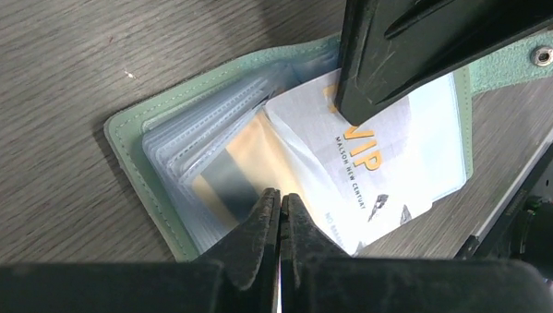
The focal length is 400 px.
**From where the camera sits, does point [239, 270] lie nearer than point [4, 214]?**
yes

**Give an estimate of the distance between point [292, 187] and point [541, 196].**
29.0 centimetres

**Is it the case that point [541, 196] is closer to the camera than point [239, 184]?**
no

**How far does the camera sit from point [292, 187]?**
15.5 centimetres

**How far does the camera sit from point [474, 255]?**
30.3 centimetres

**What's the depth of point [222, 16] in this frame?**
15.3 centimetres

